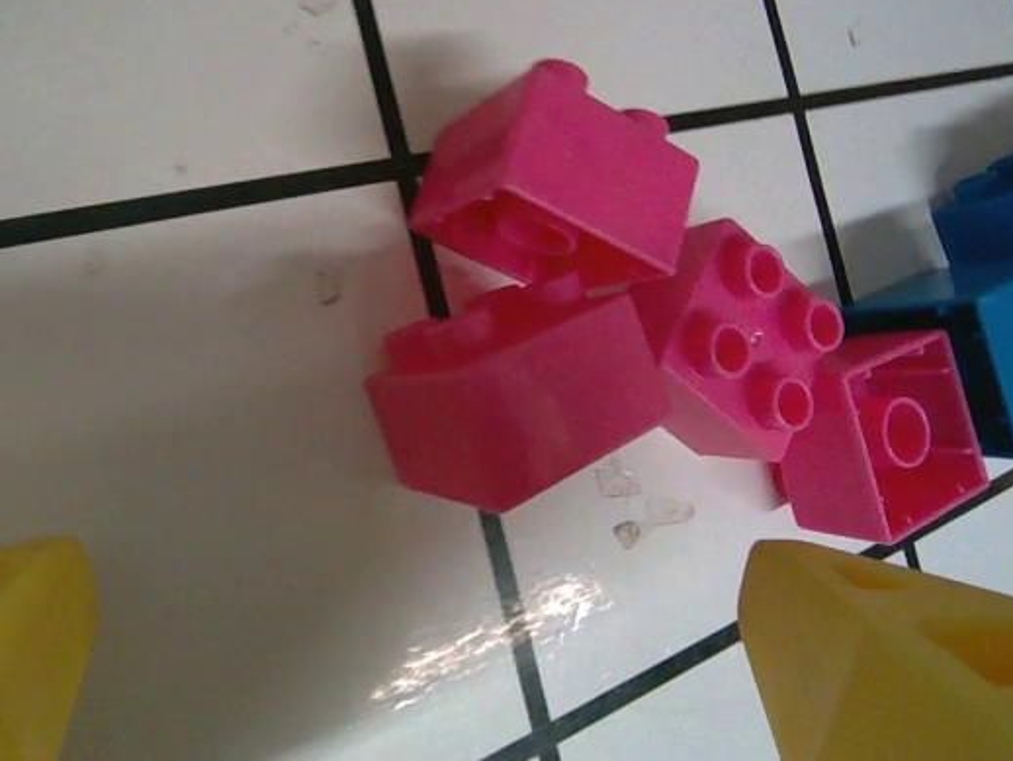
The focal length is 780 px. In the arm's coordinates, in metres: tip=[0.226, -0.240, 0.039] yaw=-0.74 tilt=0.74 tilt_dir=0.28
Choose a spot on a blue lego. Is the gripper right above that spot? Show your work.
Blue lego: pixel (984, 241)
Where the gripper would land: (332, 542)
Error right in the picture ~ 0.156 m
Error up in the picture ~ 0.059 m
Picture right, in the arm's axes = (cos(yaw), sin(yaw)) = (cos(-0.74), sin(-0.74)) = (0.738, -0.674)
Picture up, in the arm's axes = (-sin(yaw), cos(yaw)) = (0.674, 0.738)
Move = error right * picture right + error up * picture up = 0.156 * (0.738, -0.674) + 0.059 * (0.674, 0.738) = (0.155, -0.062) m
New position = tip + move = (0.226, -0.240) + (0.155, -0.062) = (0.381, -0.302) m
Distance to move = sqrt(0.155**2 + (-0.062)**2) = 0.167 m
Lined up (within 0.02 m)? 0.167 >= 0.02, so no
